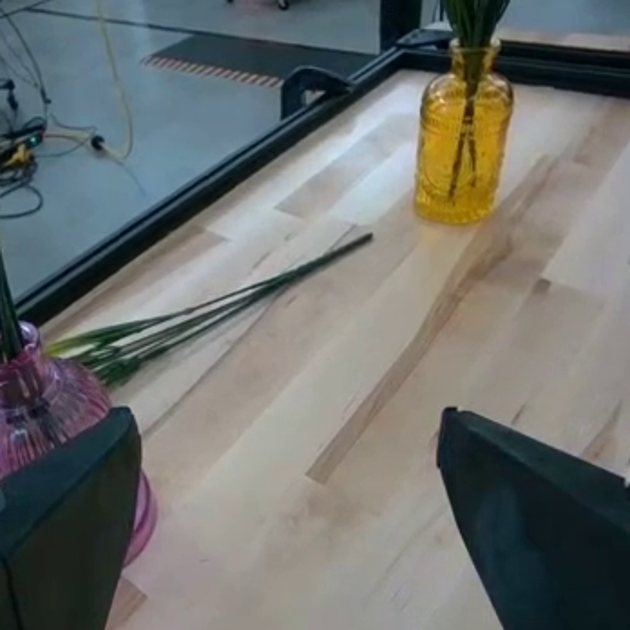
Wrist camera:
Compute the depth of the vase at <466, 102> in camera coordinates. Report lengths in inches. Around 16.2 in.
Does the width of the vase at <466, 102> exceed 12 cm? No.
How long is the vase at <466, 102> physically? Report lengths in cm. Around 12.5 cm.
